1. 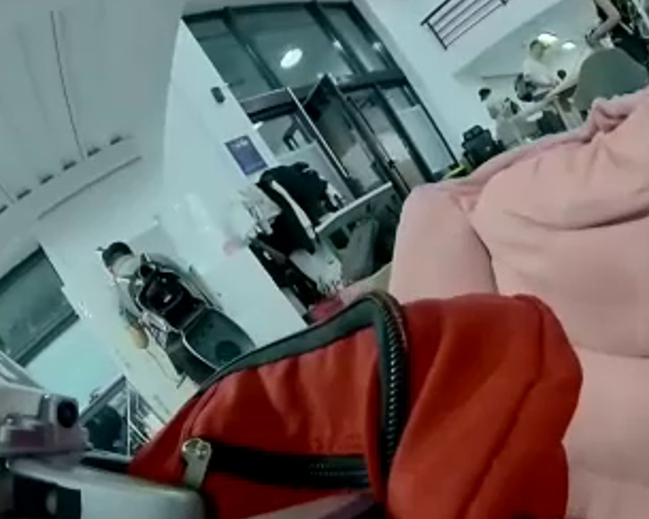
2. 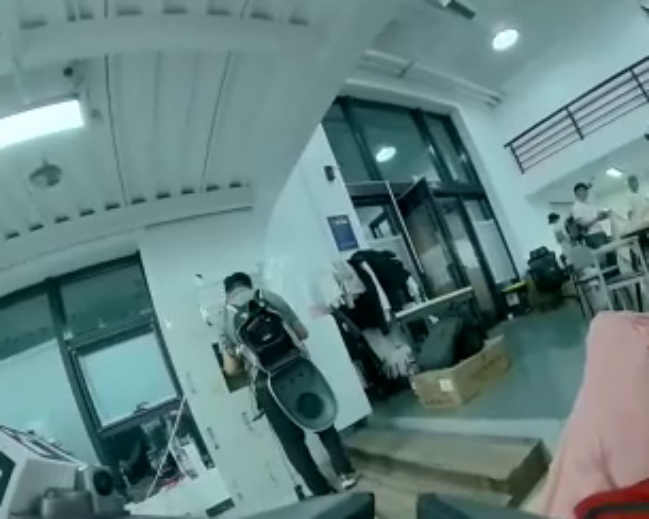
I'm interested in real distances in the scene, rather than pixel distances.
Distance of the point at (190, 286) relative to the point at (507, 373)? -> 2.76m
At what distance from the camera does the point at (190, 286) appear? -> 2.83m
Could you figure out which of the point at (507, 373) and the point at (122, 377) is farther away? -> the point at (122, 377)
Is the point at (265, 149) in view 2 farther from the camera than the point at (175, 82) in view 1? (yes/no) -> no
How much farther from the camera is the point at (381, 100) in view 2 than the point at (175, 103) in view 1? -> 1.88m
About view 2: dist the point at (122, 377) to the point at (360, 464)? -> 2.32m
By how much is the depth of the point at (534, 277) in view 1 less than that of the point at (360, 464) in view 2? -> 1.73m
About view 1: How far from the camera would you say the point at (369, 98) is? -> 4.79m
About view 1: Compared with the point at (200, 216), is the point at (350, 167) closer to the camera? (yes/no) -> no
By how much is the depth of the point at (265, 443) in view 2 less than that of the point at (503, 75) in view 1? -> 2.33m
